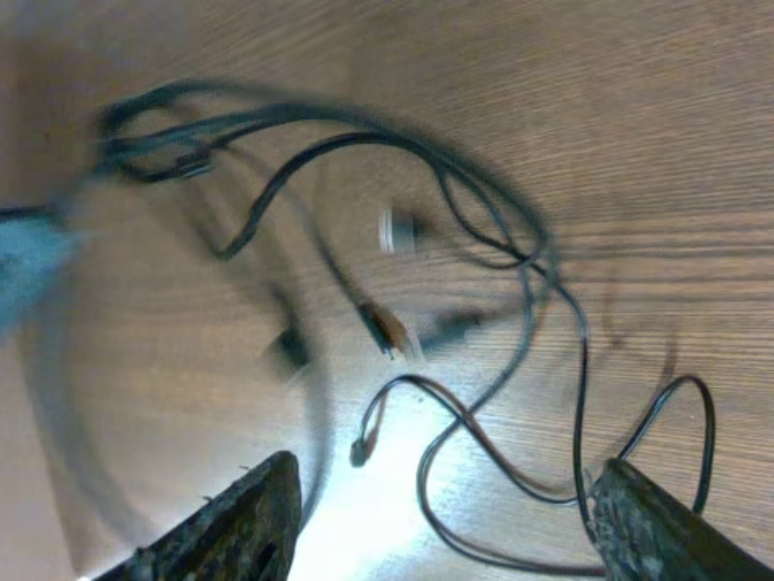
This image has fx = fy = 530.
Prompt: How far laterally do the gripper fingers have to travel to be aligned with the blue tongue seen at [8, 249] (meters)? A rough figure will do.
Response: left by 0.13 m

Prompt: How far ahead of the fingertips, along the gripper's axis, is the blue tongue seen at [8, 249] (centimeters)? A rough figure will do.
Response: 7 cm

